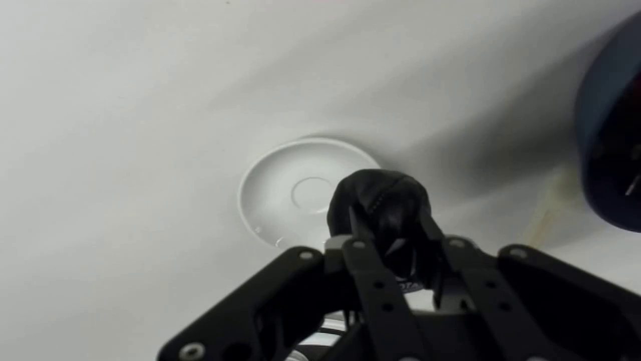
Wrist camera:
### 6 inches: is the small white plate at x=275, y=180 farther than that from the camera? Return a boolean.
true

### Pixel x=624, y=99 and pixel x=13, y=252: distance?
approx 19.7 inches

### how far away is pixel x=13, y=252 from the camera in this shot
Somewhere near 13.2 inches.

